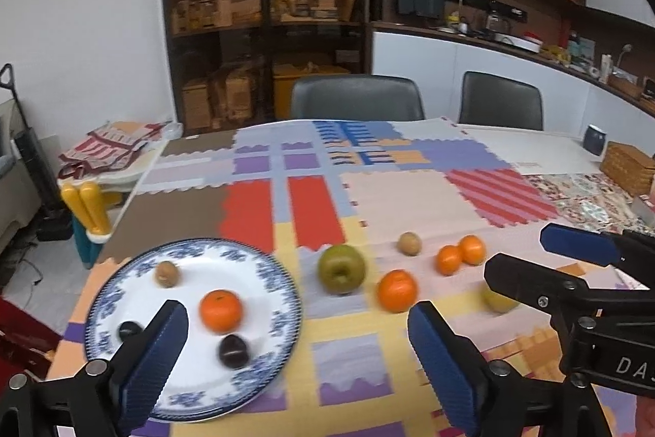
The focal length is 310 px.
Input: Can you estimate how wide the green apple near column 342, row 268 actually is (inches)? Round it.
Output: 2 inches.
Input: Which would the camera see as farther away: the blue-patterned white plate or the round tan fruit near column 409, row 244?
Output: The round tan fruit.
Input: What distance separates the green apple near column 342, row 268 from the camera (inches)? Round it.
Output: 11 inches.
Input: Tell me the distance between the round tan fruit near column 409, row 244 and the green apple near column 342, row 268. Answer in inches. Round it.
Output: 4 inches.
